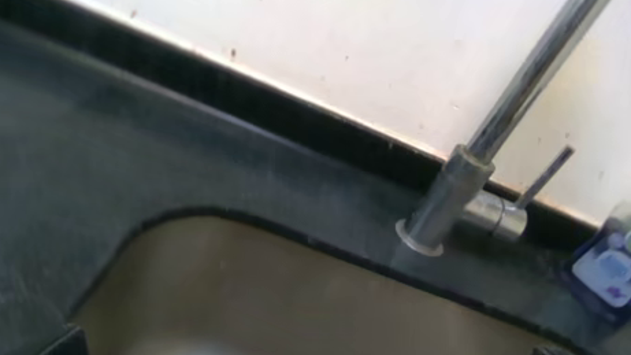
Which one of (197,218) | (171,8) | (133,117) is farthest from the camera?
(171,8)

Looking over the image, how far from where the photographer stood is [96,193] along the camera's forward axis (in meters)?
0.297

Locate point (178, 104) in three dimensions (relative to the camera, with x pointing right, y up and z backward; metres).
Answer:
(-0.134, 0.070, -0.439)

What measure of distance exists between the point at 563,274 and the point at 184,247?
393 millimetres

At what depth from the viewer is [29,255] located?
0.780 ft

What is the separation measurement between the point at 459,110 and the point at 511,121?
0.111m

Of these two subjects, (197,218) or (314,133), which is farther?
(314,133)

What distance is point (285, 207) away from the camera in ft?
1.221

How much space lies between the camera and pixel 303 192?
0.402m

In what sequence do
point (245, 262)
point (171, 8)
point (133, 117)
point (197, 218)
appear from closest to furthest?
point (197, 218), point (245, 262), point (133, 117), point (171, 8)

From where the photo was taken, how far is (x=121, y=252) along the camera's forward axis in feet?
0.872

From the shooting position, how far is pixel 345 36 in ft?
1.410

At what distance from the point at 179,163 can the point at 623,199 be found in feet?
1.546

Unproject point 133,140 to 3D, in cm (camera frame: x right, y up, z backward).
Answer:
(-14.9, 3.0, -36.4)

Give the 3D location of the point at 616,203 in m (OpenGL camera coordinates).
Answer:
(0.335, -0.029, -0.502)

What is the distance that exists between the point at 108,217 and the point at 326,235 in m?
0.163

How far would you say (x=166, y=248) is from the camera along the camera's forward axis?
1.029ft

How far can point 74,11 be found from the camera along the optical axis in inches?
16.57

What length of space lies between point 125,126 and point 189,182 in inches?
3.26

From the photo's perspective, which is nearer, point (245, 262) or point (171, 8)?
point (245, 262)

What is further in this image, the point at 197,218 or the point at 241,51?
the point at 241,51

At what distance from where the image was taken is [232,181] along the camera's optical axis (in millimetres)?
372

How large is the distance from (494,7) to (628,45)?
13.4cm
